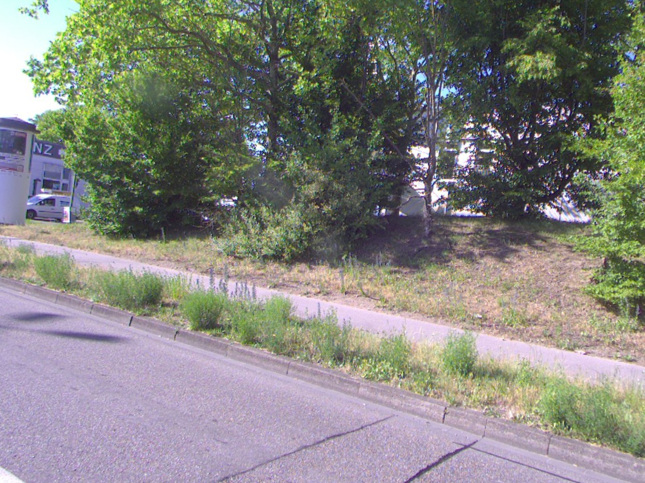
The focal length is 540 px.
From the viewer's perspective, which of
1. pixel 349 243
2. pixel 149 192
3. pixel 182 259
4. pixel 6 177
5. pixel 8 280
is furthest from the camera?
pixel 6 177

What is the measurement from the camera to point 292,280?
1275cm

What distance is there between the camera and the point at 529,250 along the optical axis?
1256 cm

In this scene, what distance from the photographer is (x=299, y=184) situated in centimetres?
1472

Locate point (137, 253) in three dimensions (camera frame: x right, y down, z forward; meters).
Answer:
(-5.16, 0.33, 16.19)

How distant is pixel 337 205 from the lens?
45.5 ft

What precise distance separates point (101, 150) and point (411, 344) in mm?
14426

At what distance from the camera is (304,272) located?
13432mm

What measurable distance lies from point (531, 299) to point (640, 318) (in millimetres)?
2042

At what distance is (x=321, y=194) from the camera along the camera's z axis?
1419cm

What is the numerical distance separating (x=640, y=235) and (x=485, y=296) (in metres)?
3.27

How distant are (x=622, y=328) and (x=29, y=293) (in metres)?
10.2

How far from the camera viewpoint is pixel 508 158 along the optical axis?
15228 mm

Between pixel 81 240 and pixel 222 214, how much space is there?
522 centimetres

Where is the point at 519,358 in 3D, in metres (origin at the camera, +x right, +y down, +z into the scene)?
(2.68, 1.54, 7.12)

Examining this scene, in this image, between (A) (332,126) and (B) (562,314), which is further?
(A) (332,126)

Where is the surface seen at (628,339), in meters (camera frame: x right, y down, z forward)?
(5.08, 1.57, 8.48)

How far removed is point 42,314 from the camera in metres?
8.51

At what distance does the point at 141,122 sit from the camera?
1718cm

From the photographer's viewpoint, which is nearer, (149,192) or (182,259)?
(182,259)

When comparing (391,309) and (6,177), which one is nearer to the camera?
(391,309)

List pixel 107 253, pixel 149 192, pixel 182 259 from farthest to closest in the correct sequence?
pixel 149 192, pixel 107 253, pixel 182 259

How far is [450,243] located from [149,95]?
1011 cm
